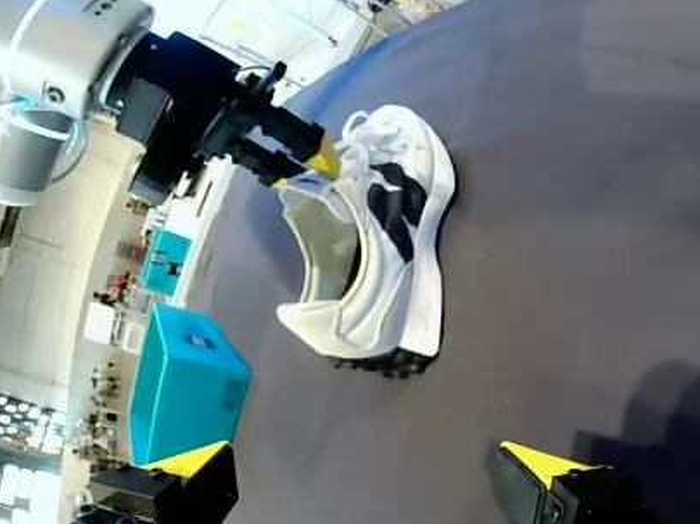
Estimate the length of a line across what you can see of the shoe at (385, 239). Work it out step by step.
Physical size ≈ 12.6 cm
Endpoints: (294, 231), (436, 245)
Apparent size = √((436 − 294)² + (245 − 231)²) = 143 px
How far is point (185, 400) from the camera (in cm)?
48.7
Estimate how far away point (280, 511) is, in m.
0.397
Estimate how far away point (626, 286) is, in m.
0.190
